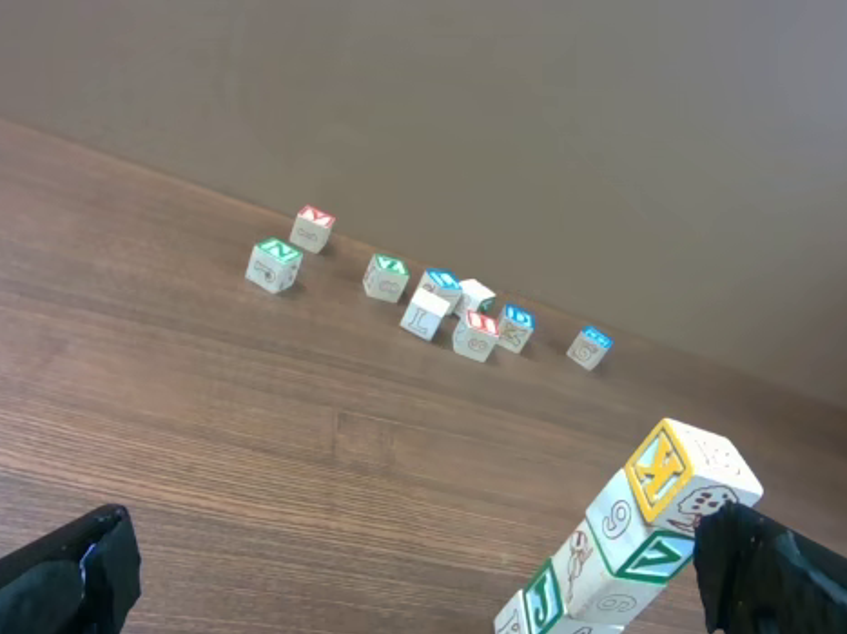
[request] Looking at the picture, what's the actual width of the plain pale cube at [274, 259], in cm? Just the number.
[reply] 3.7
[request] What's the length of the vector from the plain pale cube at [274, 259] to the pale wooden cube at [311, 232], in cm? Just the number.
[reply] 9.4
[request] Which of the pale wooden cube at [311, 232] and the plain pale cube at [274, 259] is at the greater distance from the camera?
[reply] pale wooden cube
